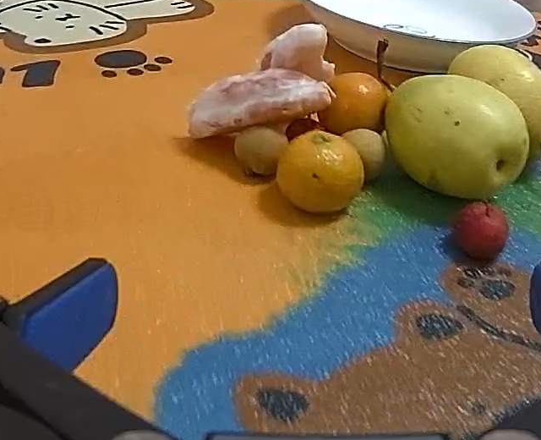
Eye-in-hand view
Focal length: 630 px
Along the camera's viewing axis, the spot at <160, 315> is 23.7 centimeters out.
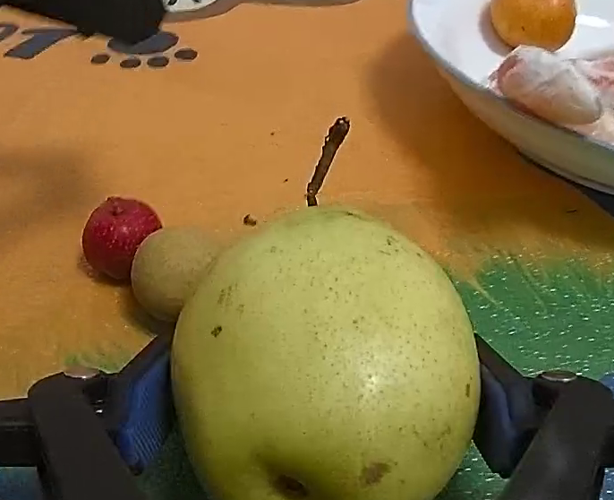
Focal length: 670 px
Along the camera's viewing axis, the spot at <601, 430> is 8.1 centimeters out.
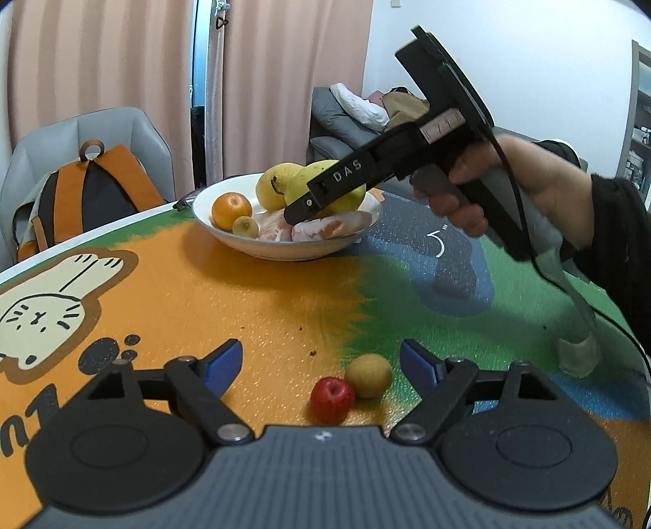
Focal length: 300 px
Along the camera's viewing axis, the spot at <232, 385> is 16.8 centimeters out.
